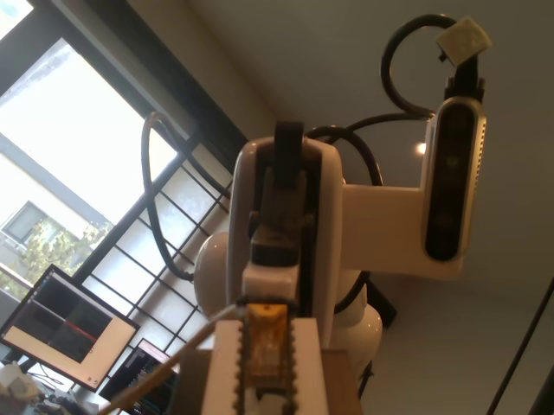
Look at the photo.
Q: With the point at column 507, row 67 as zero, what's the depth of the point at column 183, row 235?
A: About 4.3 feet.
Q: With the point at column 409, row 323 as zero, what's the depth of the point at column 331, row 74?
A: About -4.4 feet.
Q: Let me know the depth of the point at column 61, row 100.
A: About 9.0 feet from the camera.
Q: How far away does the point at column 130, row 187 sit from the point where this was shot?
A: The point at column 130, row 187 sits about 9.8 feet away.
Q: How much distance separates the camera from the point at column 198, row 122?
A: Maybe 9.5 feet.
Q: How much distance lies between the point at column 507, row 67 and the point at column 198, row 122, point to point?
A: I get 5.2 feet.
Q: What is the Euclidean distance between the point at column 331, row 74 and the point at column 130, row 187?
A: About 4.2 feet, straight-line.
